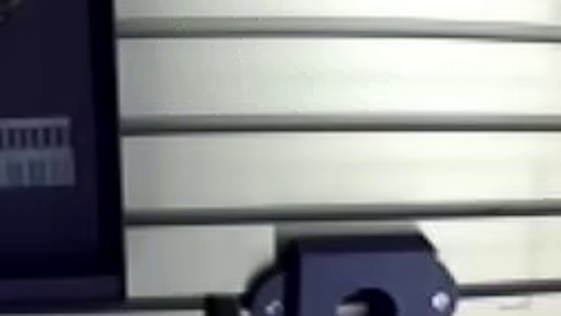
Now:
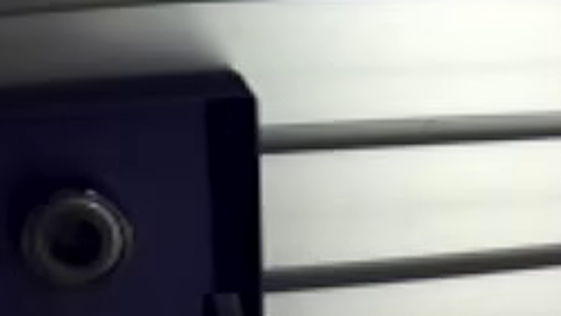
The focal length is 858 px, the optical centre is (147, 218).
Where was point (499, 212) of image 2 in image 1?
out of view
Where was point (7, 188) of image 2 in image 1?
out of view
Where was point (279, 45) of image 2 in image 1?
out of view
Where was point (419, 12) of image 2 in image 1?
out of view
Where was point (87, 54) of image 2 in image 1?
out of view
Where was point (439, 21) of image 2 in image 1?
out of view
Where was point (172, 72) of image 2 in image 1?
out of view
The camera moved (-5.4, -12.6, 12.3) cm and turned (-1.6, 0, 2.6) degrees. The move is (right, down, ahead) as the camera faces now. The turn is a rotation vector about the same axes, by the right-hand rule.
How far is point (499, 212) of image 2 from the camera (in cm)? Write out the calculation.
Same point in image 1: out of view, so can't triangulate
Estimated depth ≈ 28.1 cm
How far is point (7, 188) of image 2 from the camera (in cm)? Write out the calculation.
Same point in image 1: out of view, so can't triangulate
Estimated depth ≈ 26.6 cm
